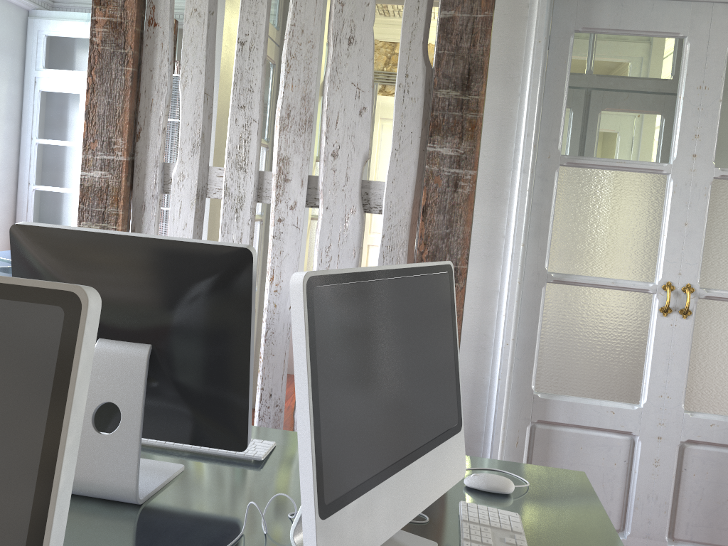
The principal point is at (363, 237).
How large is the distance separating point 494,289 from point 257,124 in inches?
41.0

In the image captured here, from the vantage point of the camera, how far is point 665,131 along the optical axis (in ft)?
7.05

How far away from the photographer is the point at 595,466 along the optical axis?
7.31ft

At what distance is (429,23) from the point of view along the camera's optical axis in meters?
2.23

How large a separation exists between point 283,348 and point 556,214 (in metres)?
1.10

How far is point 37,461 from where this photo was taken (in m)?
0.56

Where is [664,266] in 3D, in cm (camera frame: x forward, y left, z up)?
(216, -103, -10)

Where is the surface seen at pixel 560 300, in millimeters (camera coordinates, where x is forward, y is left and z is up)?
(2220, -693, -221)

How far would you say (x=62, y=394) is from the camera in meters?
0.56

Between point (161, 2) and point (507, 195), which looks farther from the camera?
point (161, 2)

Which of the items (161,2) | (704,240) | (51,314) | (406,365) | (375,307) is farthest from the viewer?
(161,2)

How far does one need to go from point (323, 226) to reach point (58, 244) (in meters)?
1.19

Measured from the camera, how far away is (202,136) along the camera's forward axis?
7.68 ft

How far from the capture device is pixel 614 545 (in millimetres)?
1152

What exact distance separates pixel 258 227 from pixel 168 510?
8.61 ft

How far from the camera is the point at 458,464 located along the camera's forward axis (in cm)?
119

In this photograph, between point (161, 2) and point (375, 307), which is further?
point (161, 2)

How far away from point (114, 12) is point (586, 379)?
2.16 meters

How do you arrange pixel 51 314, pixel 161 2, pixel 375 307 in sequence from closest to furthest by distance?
pixel 51 314
pixel 375 307
pixel 161 2

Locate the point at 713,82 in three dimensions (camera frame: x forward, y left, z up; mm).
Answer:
(2109, -1171, 519)

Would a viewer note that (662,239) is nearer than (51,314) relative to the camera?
No

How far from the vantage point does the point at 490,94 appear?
216cm

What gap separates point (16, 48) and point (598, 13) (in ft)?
17.7
